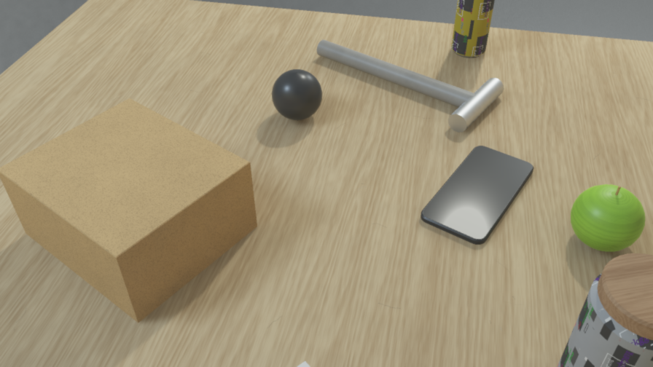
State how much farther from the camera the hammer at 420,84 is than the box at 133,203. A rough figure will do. 288 mm
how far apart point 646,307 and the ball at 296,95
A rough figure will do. 485 mm
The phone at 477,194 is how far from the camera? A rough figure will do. 697 mm
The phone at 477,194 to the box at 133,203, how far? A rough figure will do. 373 mm
